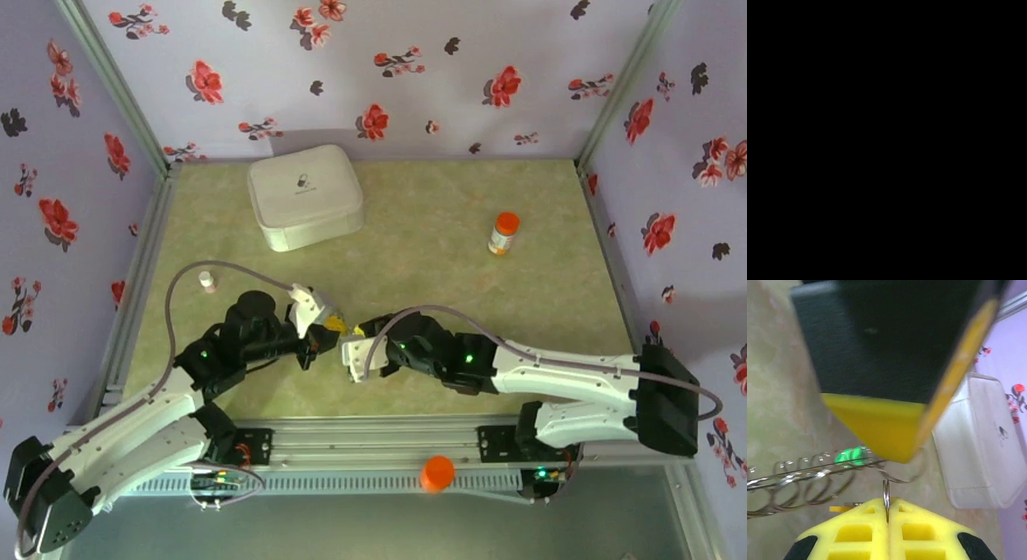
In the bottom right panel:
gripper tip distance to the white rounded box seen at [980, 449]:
13.4 in
